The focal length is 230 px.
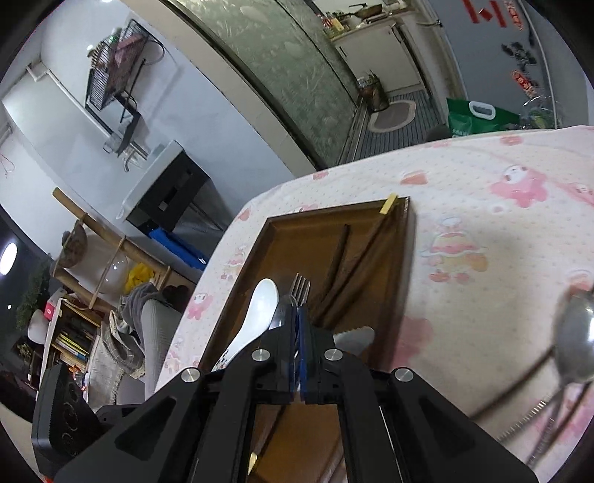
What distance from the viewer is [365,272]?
184 millimetres

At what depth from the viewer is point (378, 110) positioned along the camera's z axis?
155.8cm

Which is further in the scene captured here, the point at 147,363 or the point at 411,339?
the point at 147,363

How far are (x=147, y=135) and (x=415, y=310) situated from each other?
3.909ft

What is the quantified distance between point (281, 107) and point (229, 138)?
0.962 ft

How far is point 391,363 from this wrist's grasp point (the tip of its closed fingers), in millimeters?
78

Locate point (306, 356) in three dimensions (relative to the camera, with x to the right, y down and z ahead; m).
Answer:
(0.004, 0.041, 0.081)

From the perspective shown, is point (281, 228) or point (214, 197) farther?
point (214, 197)

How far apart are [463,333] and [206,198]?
1.221 m

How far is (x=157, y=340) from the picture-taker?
0.555 meters

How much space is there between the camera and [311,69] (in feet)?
3.476

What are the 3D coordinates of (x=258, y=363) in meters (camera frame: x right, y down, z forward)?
(-0.013, 0.040, 0.073)

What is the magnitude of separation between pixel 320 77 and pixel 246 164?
871mm

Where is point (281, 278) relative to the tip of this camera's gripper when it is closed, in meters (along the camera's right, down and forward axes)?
(-0.016, -0.007, 0.109)

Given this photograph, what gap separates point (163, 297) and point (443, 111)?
1.605 meters

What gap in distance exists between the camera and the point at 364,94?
4.931ft

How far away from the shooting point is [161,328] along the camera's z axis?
0.593 metres

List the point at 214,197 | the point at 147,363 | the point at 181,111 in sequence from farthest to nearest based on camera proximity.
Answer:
the point at 214,197
the point at 181,111
the point at 147,363

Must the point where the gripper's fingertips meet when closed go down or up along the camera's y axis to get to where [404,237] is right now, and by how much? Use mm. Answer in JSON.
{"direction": "up", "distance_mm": 46}

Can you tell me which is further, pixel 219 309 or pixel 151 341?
pixel 151 341

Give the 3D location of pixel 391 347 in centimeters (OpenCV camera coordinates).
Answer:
(6.6, 6.7, 13.8)

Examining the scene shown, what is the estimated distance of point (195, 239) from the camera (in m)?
1.208

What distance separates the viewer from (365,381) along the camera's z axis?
0.064m

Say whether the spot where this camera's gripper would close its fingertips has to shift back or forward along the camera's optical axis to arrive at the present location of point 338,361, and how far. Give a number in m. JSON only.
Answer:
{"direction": "back", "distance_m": 0.055}

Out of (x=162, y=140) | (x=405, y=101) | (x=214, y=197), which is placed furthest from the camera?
(x=405, y=101)

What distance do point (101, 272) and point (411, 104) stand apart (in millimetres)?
2552

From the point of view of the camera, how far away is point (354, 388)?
0.200ft
